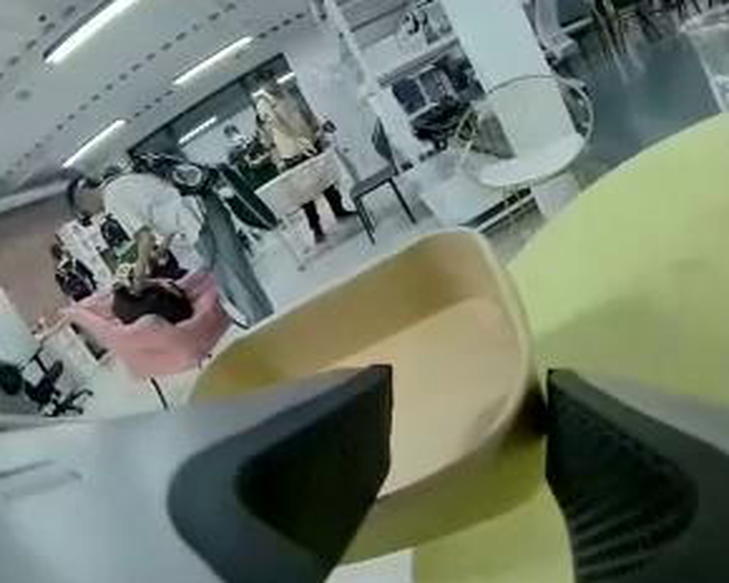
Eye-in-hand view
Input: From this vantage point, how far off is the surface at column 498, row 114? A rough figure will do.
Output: ~1.5 m
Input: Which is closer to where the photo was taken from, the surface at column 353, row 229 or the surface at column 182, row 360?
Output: the surface at column 182, row 360
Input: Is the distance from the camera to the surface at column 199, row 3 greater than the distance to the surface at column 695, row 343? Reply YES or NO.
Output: YES
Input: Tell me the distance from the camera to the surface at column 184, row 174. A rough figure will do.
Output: ~2.0 m
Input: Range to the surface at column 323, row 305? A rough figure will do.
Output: ~0.2 m
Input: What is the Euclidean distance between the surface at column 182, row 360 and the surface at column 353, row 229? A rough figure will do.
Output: ~1.9 m
